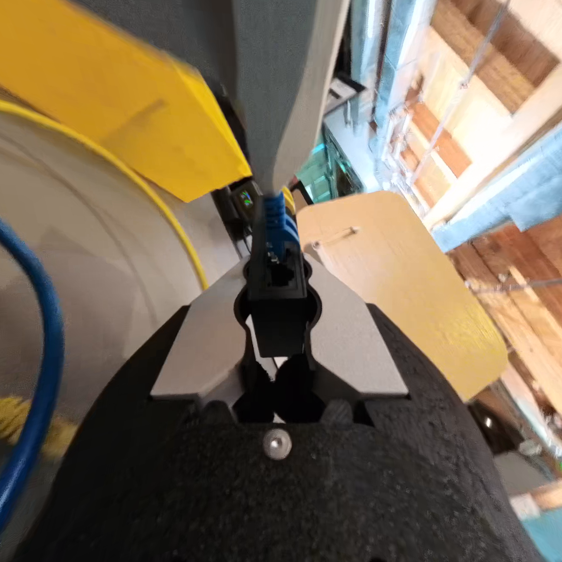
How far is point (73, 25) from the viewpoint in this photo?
137 millimetres

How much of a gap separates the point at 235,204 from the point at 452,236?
390.6 cm

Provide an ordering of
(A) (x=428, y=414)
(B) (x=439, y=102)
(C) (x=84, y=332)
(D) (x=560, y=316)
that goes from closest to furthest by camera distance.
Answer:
1. (A) (x=428, y=414)
2. (C) (x=84, y=332)
3. (D) (x=560, y=316)
4. (B) (x=439, y=102)

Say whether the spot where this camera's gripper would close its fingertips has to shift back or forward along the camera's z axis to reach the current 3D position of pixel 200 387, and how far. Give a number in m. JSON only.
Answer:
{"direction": "back", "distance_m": 0.088}

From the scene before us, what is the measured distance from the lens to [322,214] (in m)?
0.38

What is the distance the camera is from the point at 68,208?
0.16 metres

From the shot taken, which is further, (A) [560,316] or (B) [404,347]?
(A) [560,316]

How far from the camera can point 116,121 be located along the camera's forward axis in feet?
0.64

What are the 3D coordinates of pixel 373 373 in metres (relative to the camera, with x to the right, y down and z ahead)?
(0.027, 0.027, 0.068)

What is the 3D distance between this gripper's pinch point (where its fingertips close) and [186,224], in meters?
0.20

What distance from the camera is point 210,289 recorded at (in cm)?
10.3

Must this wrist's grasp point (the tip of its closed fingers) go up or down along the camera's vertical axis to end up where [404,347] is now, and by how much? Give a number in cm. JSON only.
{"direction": "down", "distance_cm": 3.6}

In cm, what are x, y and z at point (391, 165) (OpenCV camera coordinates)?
(217.1, -227.5, 464.5)

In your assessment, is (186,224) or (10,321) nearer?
(10,321)

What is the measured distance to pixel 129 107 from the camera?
0.19 meters

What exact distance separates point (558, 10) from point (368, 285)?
349.1 cm

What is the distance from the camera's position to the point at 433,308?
0.35 m

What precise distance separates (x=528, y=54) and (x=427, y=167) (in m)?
2.37

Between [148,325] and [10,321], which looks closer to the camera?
[10,321]

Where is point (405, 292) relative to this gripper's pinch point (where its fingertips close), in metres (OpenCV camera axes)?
(0.188, 0.032, 0.201)

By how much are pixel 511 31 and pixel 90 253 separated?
402.4 centimetres

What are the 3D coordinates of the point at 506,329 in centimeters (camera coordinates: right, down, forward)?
(408.4, 87.2, 427.0)

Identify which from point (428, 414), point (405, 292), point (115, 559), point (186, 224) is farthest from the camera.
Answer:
point (405, 292)

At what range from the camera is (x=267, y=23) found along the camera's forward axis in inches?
1.42

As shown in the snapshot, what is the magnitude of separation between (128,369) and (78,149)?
217mm

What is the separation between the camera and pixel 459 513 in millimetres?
41

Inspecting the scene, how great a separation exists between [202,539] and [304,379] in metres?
0.05
